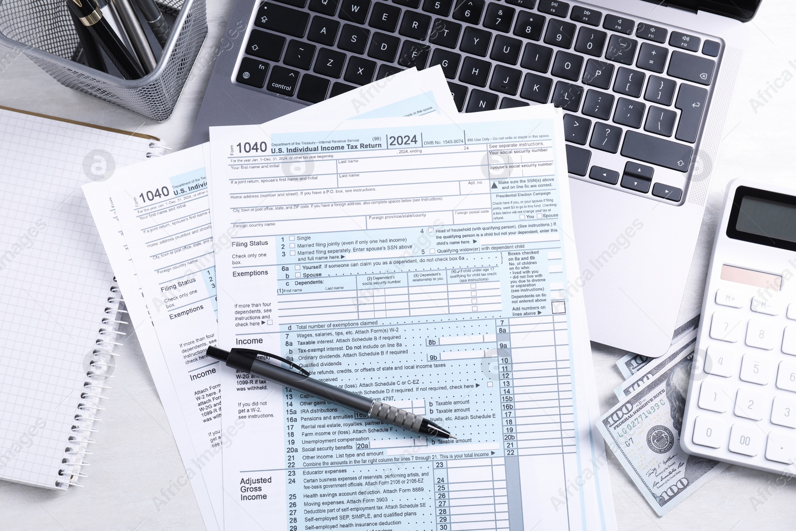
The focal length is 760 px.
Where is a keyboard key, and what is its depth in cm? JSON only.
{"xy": [656, 151], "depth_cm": 44.9}
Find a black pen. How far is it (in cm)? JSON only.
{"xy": [326, 389], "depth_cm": 44.2}
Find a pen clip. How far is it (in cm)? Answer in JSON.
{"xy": [269, 355], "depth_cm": 44.5}
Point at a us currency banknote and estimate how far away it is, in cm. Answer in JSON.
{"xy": [657, 435], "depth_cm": 44.2}
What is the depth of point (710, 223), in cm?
46.4
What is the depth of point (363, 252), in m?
0.457
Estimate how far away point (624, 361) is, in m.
0.452
